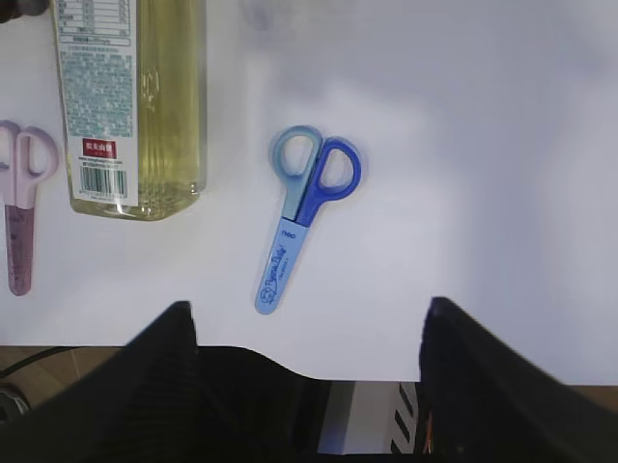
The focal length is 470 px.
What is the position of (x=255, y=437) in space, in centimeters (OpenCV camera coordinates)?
(-6.2, 24.8, 52.6)

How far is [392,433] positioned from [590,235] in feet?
2.027

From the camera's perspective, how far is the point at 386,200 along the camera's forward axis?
27.7 centimetres

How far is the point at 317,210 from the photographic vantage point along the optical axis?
0.282m

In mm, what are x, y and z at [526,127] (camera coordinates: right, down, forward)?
(113, -45, 250)

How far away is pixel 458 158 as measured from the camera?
0.262 meters

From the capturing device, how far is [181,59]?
251 millimetres

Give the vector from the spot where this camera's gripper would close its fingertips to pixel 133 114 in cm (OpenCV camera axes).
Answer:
(-8.5, -7.3, 10.9)

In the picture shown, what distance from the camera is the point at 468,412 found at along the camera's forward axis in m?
0.091

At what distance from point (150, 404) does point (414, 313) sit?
226mm

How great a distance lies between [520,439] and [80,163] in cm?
23.4

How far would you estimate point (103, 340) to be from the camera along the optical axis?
13.73 inches

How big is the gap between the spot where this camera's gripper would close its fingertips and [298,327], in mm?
197

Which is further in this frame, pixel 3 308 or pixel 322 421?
pixel 322 421

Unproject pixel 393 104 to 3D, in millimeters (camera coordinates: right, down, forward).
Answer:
(45, -60, 262)

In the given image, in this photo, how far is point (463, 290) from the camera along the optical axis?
281 mm

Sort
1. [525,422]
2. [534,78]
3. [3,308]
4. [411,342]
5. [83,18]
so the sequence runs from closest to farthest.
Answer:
1. [525,422]
2. [83,18]
3. [534,78]
4. [411,342]
5. [3,308]

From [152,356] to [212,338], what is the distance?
250 millimetres

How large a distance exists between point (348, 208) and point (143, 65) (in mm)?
135

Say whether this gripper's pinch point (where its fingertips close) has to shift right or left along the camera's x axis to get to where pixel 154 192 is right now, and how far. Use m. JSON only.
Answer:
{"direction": "left", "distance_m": 0.080}

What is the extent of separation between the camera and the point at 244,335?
0.322 meters

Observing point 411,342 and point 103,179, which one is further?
point 411,342

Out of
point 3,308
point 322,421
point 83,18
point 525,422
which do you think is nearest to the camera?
point 525,422

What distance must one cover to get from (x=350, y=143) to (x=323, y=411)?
0.512 m

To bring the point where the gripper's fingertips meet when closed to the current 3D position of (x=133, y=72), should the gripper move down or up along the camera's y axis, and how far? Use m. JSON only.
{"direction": "up", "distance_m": 0.092}

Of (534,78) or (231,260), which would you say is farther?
(231,260)

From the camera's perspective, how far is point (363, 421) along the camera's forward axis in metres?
0.700
